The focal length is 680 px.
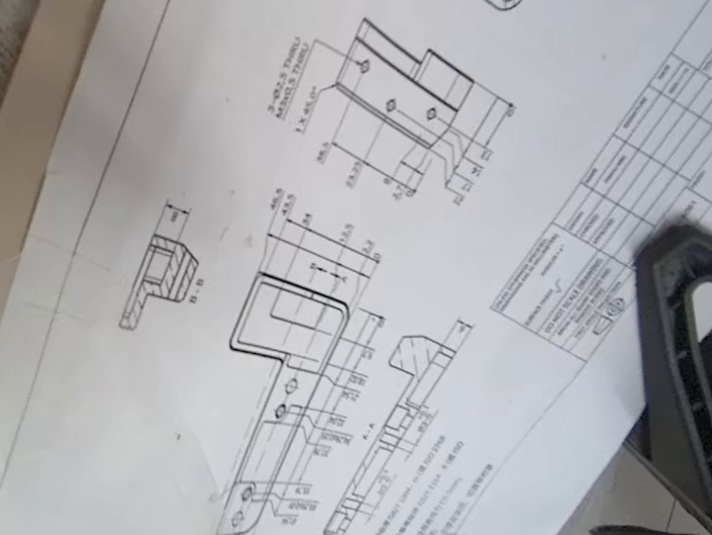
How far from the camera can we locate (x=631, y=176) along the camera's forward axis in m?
0.22

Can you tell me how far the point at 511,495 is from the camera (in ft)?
0.84

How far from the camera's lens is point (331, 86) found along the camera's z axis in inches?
5.86

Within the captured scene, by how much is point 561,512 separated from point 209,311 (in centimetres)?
17.3

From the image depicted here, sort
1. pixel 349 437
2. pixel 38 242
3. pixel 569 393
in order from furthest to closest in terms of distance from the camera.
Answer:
1. pixel 569 393
2. pixel 349 437
3. pixel 38 242

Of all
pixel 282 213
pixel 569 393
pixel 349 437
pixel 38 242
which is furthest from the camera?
pixel 569 393

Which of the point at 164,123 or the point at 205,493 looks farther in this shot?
the point at 205,493

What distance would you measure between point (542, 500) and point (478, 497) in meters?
0.03

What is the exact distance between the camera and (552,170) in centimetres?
20.4

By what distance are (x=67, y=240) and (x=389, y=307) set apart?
3.97 inches

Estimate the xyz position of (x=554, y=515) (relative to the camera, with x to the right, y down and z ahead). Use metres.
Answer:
(0.060, 0.076, 0.273)

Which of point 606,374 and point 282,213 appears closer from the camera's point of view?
point 282,213

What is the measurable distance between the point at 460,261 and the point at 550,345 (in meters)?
0.05

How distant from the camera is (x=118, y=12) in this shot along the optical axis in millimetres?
104

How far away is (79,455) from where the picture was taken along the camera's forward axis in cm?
12.4

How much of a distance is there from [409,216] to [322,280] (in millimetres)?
27

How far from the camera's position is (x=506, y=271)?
0.21 meters

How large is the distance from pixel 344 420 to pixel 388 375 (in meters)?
0.02

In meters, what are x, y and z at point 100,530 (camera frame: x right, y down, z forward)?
(-0.051, 0.050, 0.134)

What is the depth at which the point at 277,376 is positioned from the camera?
172 mm

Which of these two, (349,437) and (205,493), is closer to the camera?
(205,493)

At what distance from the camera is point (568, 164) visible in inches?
8.12

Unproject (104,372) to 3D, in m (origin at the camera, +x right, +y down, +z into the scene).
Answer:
(-0.047, 0.019, 0.124)
